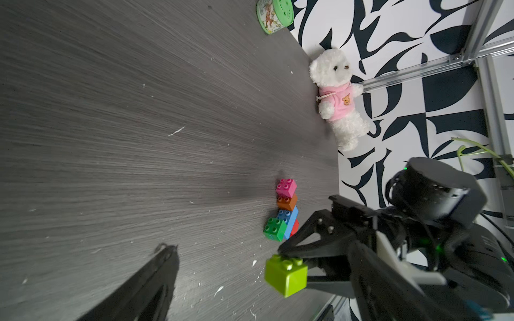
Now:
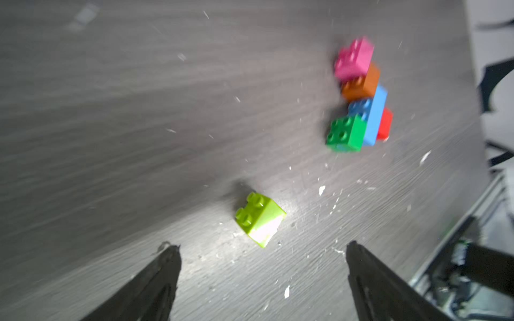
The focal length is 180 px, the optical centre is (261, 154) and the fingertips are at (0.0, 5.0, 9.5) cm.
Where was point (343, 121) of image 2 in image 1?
[276, 220]
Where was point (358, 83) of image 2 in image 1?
[287, 201]
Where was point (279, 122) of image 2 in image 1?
[244, 211]
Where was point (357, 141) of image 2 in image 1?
[281, 235]
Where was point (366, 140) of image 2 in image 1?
[285, 236]
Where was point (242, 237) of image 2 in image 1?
[203, 287]
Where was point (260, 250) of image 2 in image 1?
[209, 300]
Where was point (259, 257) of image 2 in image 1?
[207, 306]
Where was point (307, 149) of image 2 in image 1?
[253, 232]
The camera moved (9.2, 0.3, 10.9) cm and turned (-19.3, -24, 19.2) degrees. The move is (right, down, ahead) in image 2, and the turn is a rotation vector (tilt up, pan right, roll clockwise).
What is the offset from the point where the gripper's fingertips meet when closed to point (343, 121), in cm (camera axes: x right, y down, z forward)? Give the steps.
In image 1: (276, 220)
Lens distortion: small
Corrected for the turn = (276, 220) rotated by (19.3, 24, -19.2) degrees = (369, 139)
Shift in x = 369 − 343 = 26 px
Pixels from centre = 369 − 261 = 108 px
Depth = (focal length × move right − pixels from centre × move ahead) / shift = (180 × 9.2 − 108 × 10.9) / 26 = (1656 − 1177.2) / 26 = 478.8 / 26 = 18.4 cm
Right of the camera ≈ 8.4 cm
Down from the camera ≈ -3.2 cm
Offset = (right, down, depth) − fingertips = (8.4, -3.2, 18.4) − (0.0, 5.0, 9.5) = (8.4, -8.2, 8.9) cm
Is that point where the fingertips would close? no
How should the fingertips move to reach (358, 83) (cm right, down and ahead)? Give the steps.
In image 1: (287, 201)
Lens distortion: small, but non-square pixels can throw off triangulation
Estimated depth ≈ 20.0 cm
Right of the camera ≈ 10.7 cm
Down from the camera ≈ -7.4 cm
Offset = (right, down, depth) − fingertips = (10.7, -7.4, 20.0) − (0.0, 5.0, 9.5) = (10.7, -12.4, 10.5) cm
Is that point where the fingertips would close? no
